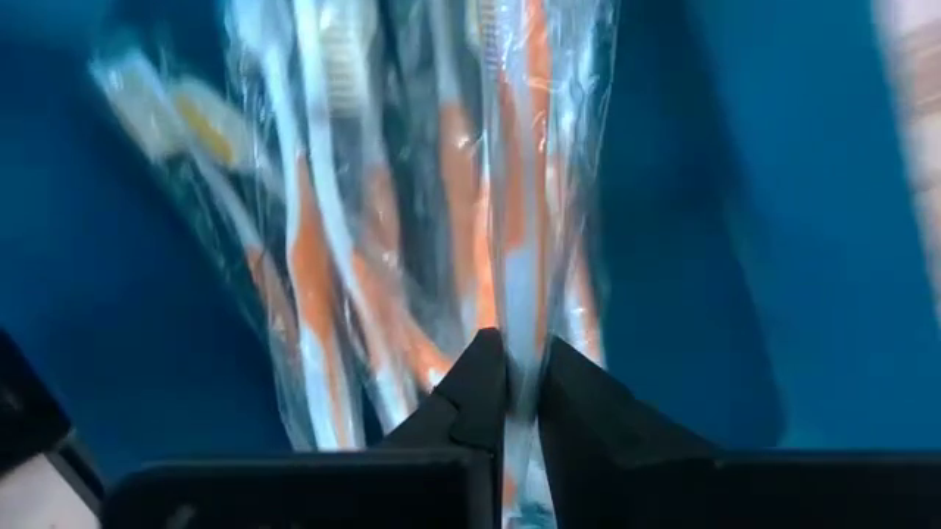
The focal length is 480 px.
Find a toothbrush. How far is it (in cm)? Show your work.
Location: (331, 382)
Opposite edges: (286, 225), (334, 216)
Size in pixels = sqrt((334 - 286)^2 + (225 - 216)^2) = 49 px
Real size ≈ 1.5 cm
Distance = focal length * real size / size in pixels = 480 * 1.5 / 49 = 14.7 cm
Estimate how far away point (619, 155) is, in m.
0.149
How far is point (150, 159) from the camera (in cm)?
13.9
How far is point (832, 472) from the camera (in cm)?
3.5
